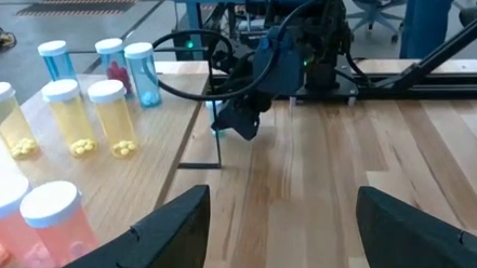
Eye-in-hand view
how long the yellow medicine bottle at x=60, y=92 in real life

6.5 cm

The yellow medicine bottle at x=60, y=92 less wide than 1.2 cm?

no

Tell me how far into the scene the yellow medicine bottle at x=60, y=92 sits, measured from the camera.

27.2 cm

